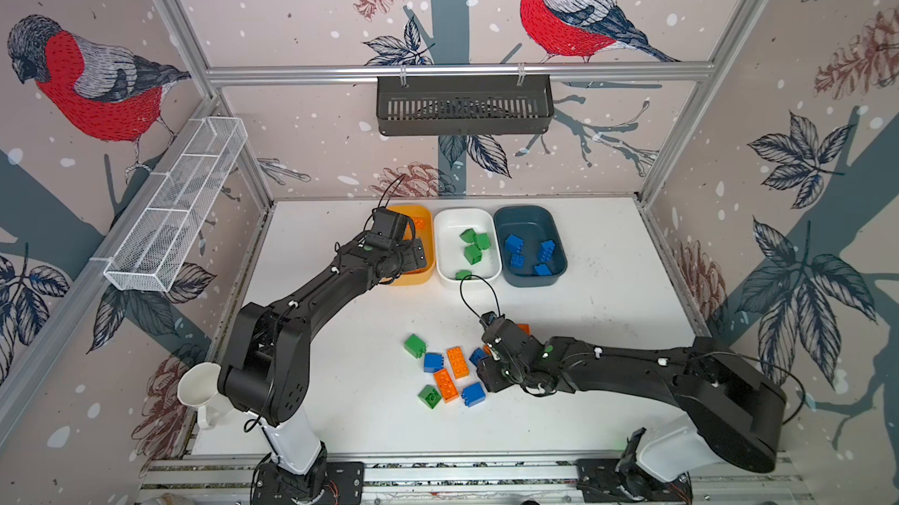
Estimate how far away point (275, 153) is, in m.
1.144
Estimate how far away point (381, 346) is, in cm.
91.1
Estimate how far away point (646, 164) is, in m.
1.191
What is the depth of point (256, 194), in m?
1.223
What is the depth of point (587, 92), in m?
1.018
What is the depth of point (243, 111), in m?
1.054
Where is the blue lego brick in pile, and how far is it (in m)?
(430, 359), 0.895 m
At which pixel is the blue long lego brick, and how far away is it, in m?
(546, 248), 1.034 m
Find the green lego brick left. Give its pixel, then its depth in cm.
(416, 347), 90.2 cm
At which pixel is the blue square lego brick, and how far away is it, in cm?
(514, 244), 108.7 cm
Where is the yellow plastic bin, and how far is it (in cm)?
(424, 211), 112.0 cm
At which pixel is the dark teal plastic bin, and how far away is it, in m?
(533, 254), 1.086 m
